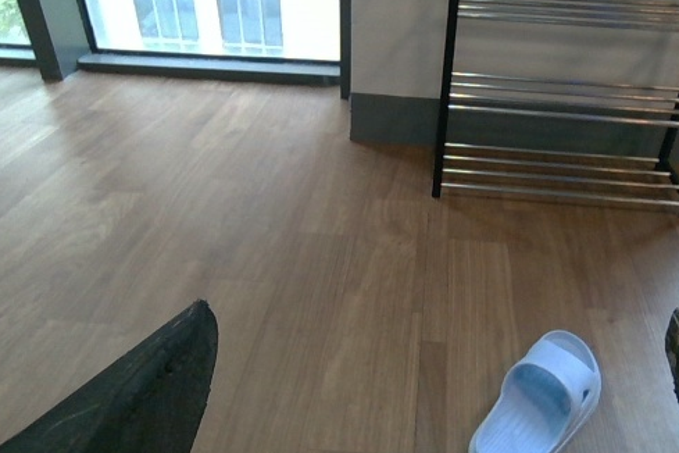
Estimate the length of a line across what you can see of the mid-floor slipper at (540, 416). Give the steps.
Real size ≈ 9.1 cm
Endpoints: (502, 386), (568, 438)
Size in pixels = √((568 - 502)² + (438 - 386)²) = 84 px
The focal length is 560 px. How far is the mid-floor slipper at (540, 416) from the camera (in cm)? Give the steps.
Depth = focal length × real size / size in pixels = 560 × 9.1 / 84 = 60.7 cm
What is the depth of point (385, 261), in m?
0.919
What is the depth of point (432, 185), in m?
1.130
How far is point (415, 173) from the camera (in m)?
1.165
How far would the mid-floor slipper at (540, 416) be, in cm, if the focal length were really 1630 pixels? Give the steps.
Depth = focal length × real size / size in pixels = 1630 × 9.1 / 84 = 176.6 cm
